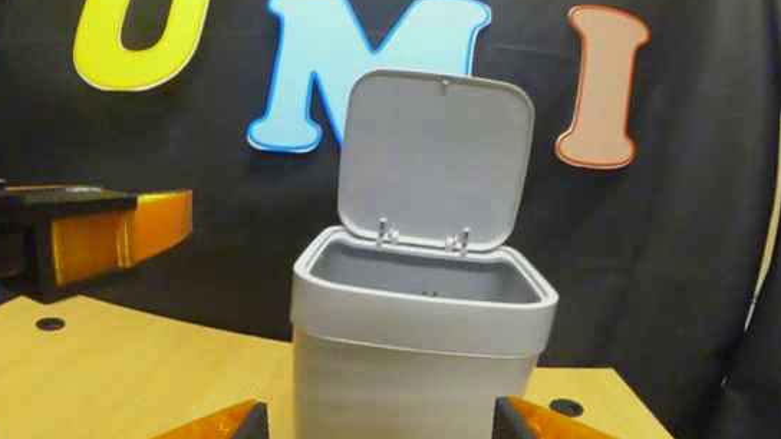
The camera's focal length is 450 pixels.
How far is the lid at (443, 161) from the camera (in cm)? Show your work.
True span ≈ 18.9 cm
Edge pixels: (343, 148), (524, 172)
Span in pixels = √((524 − 343)² + (172 − 148)²) = 183 px
Depth = focal length × true span / span in pixels = 450 × 18.9 / 183 = 46.5 cm
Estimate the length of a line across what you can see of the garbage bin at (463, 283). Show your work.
True span ≈ 18.0 cm
Edge pixels: (293, 284), (553, 310)
Span in pixels = √((553 − 293)² + (310 − 284)²) = 261 px
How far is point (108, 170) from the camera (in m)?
0.680
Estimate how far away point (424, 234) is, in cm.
48.5
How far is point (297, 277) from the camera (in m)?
0.310
